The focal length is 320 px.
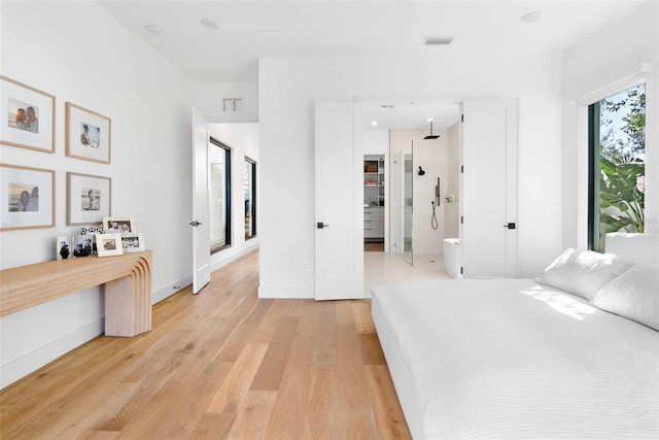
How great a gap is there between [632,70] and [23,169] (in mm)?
4837

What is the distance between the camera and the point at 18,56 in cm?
210

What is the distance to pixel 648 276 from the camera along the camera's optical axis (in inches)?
70.6

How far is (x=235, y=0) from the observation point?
2785mm

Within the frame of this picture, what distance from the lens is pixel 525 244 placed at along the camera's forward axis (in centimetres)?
382

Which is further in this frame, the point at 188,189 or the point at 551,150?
the point at 188,189

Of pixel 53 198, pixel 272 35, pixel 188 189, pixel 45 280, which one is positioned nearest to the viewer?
pixel 45 280

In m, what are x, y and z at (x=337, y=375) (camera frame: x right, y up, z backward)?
(0.05, -0.99, -2.07)

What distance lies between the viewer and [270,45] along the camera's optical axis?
354cm

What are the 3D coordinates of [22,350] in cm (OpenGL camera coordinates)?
(-199, -84, -210)

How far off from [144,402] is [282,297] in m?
2.12

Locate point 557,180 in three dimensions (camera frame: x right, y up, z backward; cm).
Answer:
(266, 46, -379)

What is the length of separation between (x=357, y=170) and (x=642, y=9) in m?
2.88

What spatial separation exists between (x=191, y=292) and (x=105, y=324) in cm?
136

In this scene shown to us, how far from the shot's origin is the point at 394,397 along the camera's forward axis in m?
1.84

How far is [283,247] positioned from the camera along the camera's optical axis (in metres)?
3.90

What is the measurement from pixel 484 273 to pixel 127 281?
366cm

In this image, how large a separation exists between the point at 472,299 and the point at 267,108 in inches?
119

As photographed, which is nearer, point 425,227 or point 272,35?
point 272,35

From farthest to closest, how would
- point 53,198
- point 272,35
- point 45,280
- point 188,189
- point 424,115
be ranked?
point 424,115 → point 188,189 → point 272,35 → point 53,198 → point 45,280

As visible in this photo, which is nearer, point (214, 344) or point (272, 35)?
point (214, 344)

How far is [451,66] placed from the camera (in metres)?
3.80

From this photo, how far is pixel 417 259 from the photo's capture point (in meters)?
6.45
